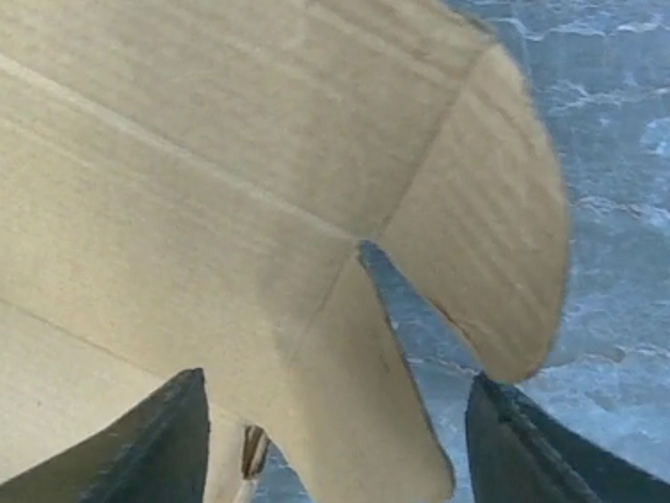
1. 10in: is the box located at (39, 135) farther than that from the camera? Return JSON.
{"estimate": false}
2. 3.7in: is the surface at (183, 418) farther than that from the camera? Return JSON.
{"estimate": true}
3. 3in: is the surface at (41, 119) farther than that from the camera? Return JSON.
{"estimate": true}
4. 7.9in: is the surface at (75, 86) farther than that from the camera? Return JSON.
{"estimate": false}
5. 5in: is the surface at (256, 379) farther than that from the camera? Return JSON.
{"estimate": true}
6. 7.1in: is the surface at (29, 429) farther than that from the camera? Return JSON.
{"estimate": true}
